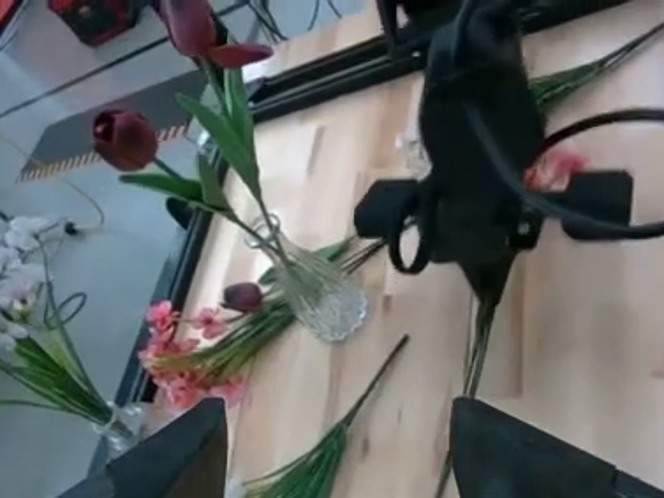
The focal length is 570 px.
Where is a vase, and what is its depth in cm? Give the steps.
Pixel: (328, 301)
Edge pixels: (286, 298), (322, 257)
Span in the image = sqrt((322 - 286)**2 + (298 - 257)**2) = 55 px
Real span ~ 5.0 cm
Depth = focal length * real span / span in the image = 570 * 5.0 / 55 = 51.8 cm
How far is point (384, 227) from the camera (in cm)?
42.4
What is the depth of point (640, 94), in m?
0.518
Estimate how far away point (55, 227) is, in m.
2.922
